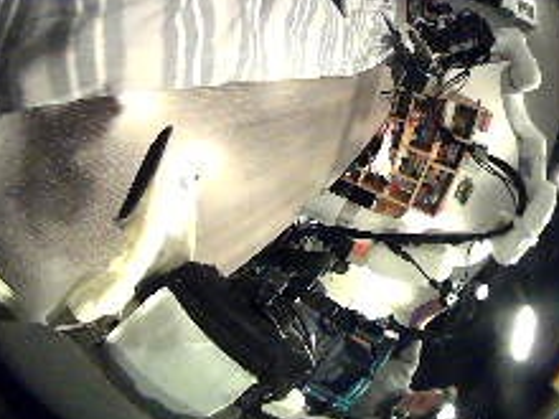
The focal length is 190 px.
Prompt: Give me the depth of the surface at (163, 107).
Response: Along the camera's viewing axis, the surface at (163, 107) is 4.2 in out.

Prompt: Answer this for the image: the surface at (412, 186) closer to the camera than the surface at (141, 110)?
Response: no

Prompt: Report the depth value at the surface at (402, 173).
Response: The distance from the camera to the surface at (402, 173) is 85.3 in.

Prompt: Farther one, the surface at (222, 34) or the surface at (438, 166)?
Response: Seen from the camera, of the surface at (222, 34) and the surface at (438, 166) the further one is the surface at (438, 166).

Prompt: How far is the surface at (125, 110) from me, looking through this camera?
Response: The range from the camera to the surface at (125, 110) is 3.5 in.

